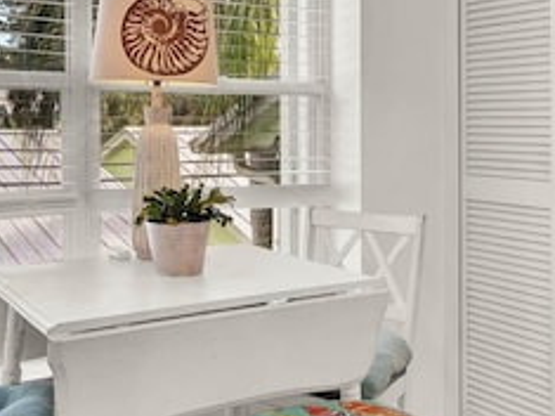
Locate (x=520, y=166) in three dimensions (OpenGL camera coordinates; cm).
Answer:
(79, 15, -264)

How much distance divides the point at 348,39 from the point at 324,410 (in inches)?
55.5

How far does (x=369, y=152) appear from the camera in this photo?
266cm

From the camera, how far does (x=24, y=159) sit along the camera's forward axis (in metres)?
2.04

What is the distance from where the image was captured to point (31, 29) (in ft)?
6.59

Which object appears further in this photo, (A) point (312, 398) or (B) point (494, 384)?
(B) point (494, 384)

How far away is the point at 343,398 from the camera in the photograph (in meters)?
1.83

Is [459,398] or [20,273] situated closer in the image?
[20,273]

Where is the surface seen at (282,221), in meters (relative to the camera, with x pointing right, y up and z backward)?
(0.01, -0.04, -2.68)

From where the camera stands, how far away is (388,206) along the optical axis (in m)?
2.74

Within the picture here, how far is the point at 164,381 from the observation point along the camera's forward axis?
1464 mm

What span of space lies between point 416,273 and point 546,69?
84cm

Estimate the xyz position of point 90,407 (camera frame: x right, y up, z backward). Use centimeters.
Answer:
(-34, -36, -139)

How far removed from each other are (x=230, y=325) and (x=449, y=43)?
1.68m

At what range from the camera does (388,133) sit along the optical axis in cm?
271

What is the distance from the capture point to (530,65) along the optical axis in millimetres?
2578

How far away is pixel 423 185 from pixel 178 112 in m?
0.97

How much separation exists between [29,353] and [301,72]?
136 centimetres

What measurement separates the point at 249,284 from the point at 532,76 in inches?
54.9

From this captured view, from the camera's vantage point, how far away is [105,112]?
219cm
